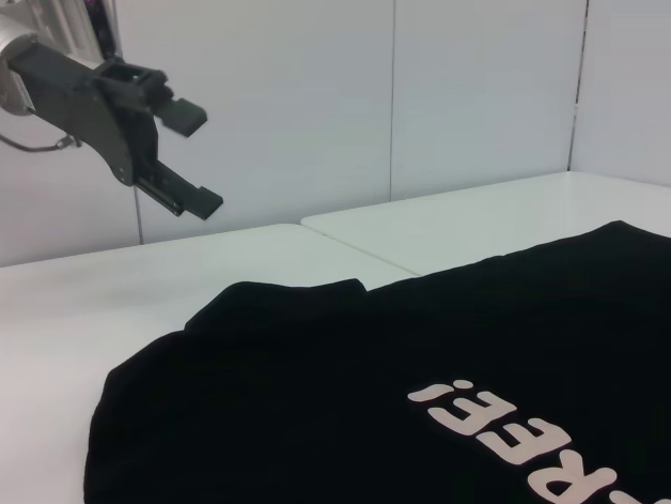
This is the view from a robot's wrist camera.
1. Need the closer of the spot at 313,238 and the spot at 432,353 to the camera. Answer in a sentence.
The spot at 432,353 is closer.
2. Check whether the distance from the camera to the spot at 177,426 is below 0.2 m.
No.
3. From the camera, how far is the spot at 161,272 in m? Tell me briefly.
Roughly 0.717 m.
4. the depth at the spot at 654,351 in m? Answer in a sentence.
The depth is 0.514 m.
